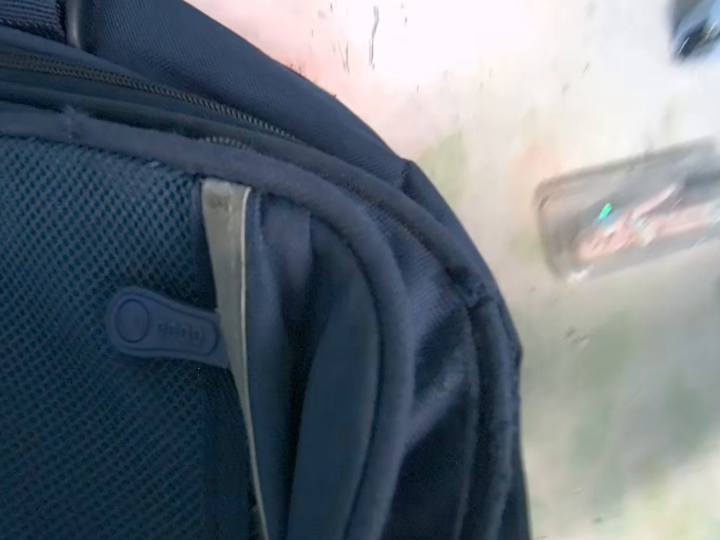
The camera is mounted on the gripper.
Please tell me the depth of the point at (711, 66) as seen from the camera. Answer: 0.326 m
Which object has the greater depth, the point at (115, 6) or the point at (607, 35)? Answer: the point at (607, 35)
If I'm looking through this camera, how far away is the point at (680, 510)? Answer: 0.296 m
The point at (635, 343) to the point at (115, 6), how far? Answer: 0.313 m
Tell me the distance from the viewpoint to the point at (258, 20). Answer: 0.213 m
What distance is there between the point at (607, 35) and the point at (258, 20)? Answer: 0.206 m
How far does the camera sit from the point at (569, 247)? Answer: 0.275 m
